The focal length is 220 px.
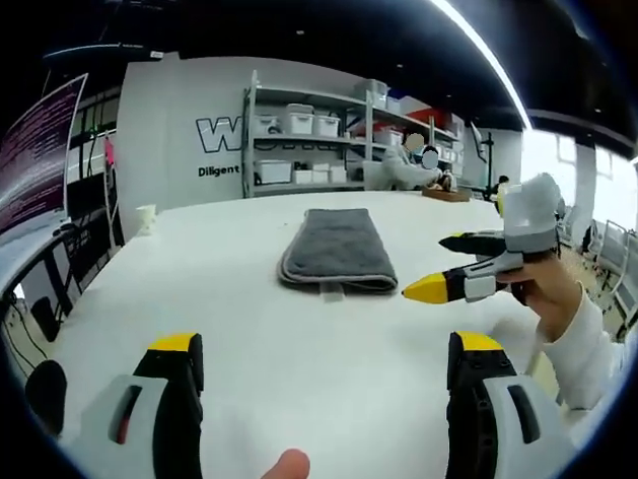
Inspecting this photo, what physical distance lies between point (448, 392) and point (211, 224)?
0.68m

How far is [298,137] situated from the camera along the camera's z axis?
82.43 inches

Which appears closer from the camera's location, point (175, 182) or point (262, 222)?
point (262, 222)

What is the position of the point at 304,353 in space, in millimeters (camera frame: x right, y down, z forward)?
(-13, 105, 179)

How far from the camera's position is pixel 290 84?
241.6 centimetres

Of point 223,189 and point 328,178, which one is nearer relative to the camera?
point 223,189

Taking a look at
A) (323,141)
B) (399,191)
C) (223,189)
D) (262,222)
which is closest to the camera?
(262,222)

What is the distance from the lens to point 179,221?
0.65 m

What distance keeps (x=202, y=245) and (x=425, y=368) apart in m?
0.47

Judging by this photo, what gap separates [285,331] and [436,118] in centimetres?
556.9

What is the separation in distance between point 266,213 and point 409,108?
439.4 cm

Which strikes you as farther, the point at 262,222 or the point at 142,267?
the point at 262,222

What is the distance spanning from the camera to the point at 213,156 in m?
2.29

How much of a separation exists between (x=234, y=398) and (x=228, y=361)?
0.136 ft

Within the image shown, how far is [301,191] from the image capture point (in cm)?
286.7

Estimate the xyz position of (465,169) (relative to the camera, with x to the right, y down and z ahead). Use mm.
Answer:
(3993, -1920, 4684)

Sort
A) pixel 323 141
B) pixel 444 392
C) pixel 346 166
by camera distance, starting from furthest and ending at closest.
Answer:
pixel 346 166, pixel 323 141, pixel 444 392

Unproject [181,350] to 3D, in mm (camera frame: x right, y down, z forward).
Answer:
(-65, 52, 76)

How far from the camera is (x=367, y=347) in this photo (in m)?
0.18

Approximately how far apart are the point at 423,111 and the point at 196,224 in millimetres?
5035

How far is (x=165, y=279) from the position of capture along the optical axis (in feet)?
0.94

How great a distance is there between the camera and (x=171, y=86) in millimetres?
1643

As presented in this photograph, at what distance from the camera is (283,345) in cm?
18.8
